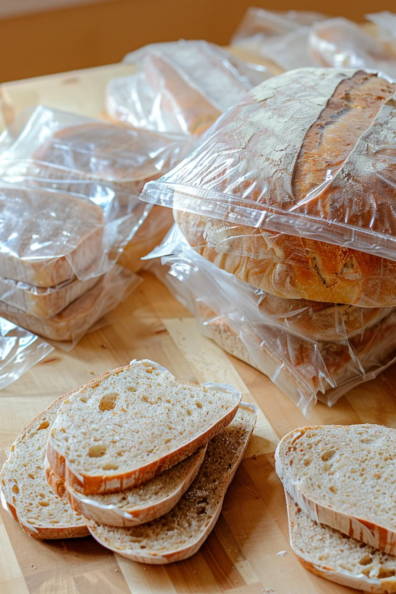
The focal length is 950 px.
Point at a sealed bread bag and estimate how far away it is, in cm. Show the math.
Position in the image: (180, 86)
Edges: (105, 101), (269, 72)
Size in pixels = √((269 - 105)² + (101 - 72)²) = 167 px
Physical size ≈ 22.0 cm
Depth = focal length · physical size / size in pixels = 950 · 22.0 / 167 = 125.1 cm
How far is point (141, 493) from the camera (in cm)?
77.6
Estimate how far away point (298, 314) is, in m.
0.917
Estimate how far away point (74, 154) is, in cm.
108.4
